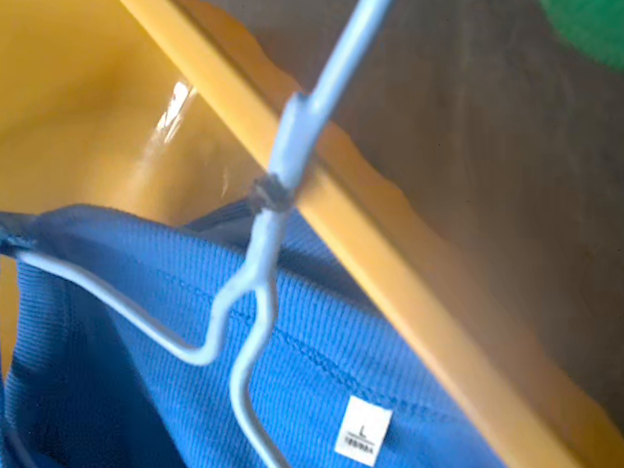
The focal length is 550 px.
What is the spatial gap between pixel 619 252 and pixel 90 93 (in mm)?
172

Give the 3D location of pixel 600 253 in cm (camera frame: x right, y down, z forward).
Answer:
(6.6, 0.5, 13.2)

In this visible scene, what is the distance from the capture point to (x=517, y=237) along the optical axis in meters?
0.143

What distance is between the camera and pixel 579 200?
0.442 feet

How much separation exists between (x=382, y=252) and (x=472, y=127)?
7.3cm

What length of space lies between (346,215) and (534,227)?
6.9cm

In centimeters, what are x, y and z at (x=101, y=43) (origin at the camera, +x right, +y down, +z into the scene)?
(-7.0, -5.8, 18.5)

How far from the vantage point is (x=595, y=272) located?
0.437ft

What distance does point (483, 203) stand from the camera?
14.7cm

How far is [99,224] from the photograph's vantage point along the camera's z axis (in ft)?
0.512

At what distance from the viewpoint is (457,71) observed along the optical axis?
0.495 ft

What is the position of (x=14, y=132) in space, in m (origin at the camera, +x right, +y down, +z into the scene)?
(-0.106, -0.033, 0.195)

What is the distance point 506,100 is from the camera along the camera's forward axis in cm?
14.4

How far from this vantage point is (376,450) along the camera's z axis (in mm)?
145

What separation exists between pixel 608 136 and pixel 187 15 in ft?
0.310

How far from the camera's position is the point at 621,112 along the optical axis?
13.0 cm
